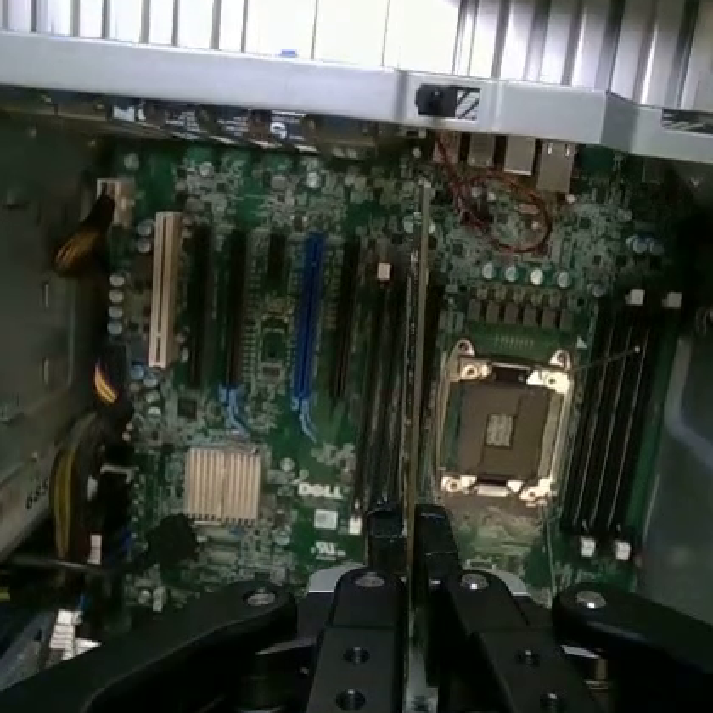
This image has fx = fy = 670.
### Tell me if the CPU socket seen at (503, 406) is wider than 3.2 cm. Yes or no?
yes

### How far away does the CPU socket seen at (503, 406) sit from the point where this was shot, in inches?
15.0

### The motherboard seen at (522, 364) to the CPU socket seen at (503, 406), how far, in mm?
28

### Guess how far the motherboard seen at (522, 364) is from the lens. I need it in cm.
37.2

